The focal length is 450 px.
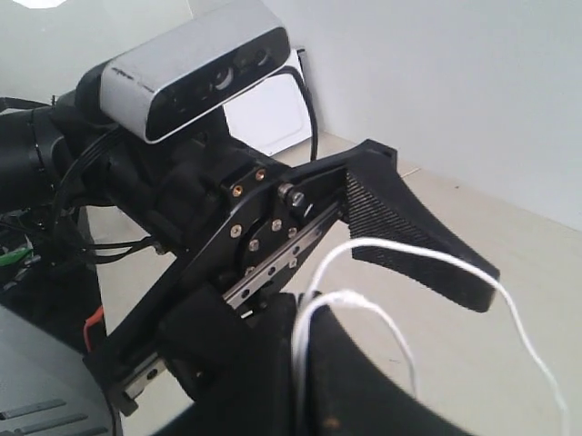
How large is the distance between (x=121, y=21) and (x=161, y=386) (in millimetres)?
1678

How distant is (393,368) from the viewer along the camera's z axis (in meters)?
0.575

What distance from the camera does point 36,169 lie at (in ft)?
0.776

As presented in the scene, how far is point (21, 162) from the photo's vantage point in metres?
0.233

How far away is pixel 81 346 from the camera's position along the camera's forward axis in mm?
1290

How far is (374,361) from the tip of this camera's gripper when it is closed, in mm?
516

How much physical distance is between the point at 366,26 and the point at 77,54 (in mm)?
1438

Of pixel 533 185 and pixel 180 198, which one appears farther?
pixel 533 185

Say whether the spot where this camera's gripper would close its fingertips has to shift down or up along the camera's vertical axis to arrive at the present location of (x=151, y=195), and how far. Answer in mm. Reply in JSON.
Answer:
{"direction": "up", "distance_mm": 36}

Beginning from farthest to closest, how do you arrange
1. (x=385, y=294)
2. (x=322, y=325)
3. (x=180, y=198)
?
(x=385, y=294)
(x=180, y=198)
(x=322, y=325)

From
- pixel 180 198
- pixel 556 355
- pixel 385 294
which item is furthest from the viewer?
pixel 385 294

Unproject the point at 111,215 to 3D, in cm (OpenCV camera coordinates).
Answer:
(-49.4, 4.2, 124.9)

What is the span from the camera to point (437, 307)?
63.6 cm

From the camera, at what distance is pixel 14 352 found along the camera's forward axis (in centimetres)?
119.8

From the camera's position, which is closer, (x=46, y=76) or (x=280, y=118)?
(x=280, y=118)

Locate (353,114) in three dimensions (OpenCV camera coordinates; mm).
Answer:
(158, -214, 1120)

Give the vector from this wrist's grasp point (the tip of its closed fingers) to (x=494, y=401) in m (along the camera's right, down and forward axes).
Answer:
(0.225, 0.190, 0.382)

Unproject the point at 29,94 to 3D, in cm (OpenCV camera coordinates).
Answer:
(-107.0, -43.8, 186.1)

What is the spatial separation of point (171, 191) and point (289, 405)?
0.519ft

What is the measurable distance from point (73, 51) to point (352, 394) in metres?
2.109

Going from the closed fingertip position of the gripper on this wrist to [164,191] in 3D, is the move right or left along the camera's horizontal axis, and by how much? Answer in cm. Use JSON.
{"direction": "left", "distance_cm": 6.2}

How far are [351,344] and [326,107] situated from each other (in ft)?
3.869

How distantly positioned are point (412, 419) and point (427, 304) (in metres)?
0.621

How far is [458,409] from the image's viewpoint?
19.94 inches

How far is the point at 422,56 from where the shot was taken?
2.642ft

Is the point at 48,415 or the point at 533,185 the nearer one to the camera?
the point at 533,185

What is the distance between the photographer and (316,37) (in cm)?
111.0
